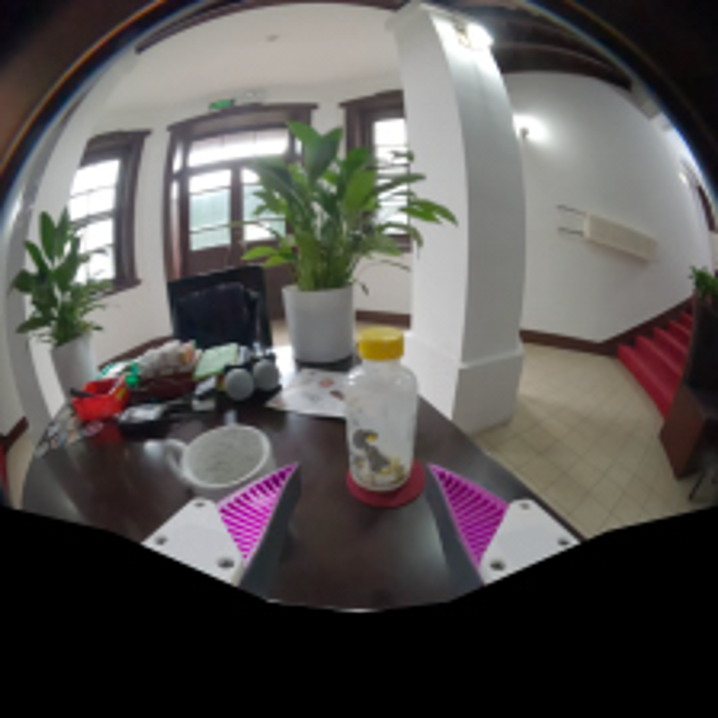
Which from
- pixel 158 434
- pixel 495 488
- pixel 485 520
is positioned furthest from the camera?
pixel 158 434

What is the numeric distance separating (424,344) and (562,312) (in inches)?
86.72

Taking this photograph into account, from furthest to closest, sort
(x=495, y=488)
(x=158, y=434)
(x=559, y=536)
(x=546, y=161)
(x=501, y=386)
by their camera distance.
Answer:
(x=546, y=161) → (x=501, y=386) → (x=158, y=434) → (x=495, y=488) → (x=559, y=536)

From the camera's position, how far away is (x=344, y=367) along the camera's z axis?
0.572m

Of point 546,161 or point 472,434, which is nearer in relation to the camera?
point 472,434

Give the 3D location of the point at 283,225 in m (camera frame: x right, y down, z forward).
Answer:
(-1.007, -1.747, 3.315)

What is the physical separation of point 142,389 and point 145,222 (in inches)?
121.50

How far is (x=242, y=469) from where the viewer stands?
0.274m

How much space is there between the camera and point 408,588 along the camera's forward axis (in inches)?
6.61

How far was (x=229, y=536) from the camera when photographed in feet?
0.234

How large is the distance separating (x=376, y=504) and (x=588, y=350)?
3.396m

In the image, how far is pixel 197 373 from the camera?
0.479m

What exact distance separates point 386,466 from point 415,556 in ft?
0.310

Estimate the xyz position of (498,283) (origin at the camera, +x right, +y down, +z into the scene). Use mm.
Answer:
(658, -355, 1185)

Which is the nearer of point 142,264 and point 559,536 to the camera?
point 559,536

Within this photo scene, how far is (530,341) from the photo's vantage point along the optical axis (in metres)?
2.759

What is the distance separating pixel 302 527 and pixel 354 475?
79 millimetres

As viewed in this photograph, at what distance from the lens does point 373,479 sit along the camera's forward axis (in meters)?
0.263

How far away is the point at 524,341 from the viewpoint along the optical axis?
279.7 cm

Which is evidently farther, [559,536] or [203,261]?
[203,261]

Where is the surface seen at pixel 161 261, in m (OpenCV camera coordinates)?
(-2.307, -1.131, 2.499)

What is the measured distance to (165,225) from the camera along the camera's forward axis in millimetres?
2354

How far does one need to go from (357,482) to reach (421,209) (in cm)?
60.0
